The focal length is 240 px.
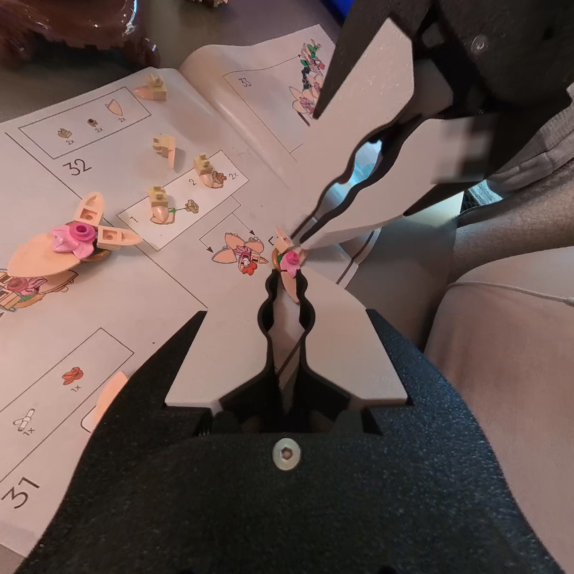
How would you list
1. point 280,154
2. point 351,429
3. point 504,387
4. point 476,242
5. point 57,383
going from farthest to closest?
point 476,242 > point 280,154 > point 504,387 > point 57,383 > point 351,429

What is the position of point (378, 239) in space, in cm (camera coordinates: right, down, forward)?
(7.9, -4.1, 20.8)

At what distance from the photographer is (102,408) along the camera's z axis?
9.6cm

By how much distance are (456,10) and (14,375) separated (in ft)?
0.680

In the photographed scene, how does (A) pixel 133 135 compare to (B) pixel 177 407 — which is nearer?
(B) pixel 177 407

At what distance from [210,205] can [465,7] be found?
0.435 ft

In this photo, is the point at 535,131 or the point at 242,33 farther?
the point at 242,33

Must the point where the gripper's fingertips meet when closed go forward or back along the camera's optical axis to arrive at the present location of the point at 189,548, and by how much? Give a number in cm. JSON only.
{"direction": "back", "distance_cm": 10.6}

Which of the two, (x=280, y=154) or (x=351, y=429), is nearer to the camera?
(x=351, y=429)

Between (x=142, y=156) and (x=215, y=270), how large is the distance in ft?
0.237

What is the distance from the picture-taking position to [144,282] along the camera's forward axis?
11.6 cm

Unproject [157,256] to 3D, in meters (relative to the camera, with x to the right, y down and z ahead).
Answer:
(-0.065, -0.015, 0.122)

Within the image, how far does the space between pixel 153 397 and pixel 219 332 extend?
27 mm

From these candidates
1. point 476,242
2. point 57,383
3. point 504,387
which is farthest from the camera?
point 476,242

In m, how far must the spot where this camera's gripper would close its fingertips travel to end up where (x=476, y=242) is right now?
0.218

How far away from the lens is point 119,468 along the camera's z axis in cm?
5.1

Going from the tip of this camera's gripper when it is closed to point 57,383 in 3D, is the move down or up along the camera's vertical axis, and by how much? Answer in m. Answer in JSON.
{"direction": "down", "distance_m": 0.046}

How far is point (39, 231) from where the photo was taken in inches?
4.01

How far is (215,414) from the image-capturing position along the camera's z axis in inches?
2.45

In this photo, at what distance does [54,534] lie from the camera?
0.141 ft

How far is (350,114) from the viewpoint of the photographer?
0.343 feet

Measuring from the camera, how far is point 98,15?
111mm

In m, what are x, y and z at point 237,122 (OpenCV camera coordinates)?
(-0.034, -0.112, 0.163)

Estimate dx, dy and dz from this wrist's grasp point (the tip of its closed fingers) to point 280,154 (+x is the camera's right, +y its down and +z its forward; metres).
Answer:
(-0.005, -0.088, 0.031)

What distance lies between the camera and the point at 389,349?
0.254ft

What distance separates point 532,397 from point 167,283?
0.203m

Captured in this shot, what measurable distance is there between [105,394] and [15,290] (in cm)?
5.3
